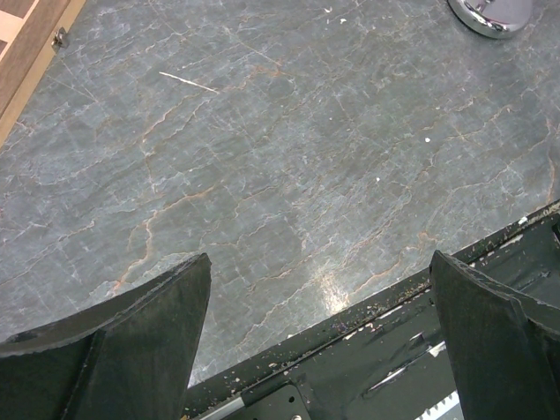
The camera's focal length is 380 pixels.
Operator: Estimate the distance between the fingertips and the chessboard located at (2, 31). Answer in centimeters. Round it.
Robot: 44 cm.
